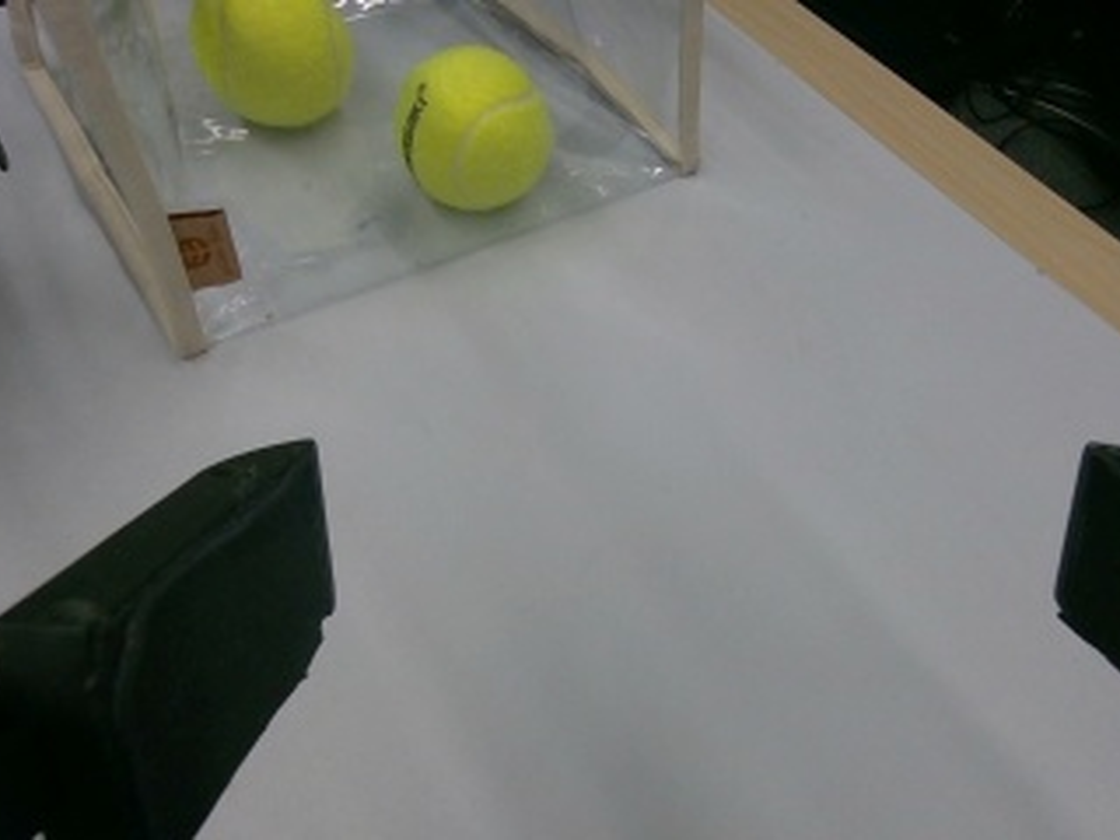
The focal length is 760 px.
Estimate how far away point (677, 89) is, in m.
0.364
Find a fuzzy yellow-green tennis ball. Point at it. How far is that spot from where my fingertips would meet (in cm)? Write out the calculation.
Where the fingertips would meet: at (688, 463), depth: about 11.2 cm
Fuzzy yellow-green tennis ball: at (271, 43), depth: about 31.6 cm
Forward = object depth - fingertip depth = 31.6 - 11.2 = 20.4 cm
Right of the fingertips: about -15.8 cm
Down from the fingertips: about -16.3 cm
Distance = sqrt(forward^2 + right^2 + down^2) = sqrt(20.4^2 + (-15.8)^2 + (-16.3)^2) = 30.5 cm
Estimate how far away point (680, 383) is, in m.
0.308
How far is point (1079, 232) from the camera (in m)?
0.433
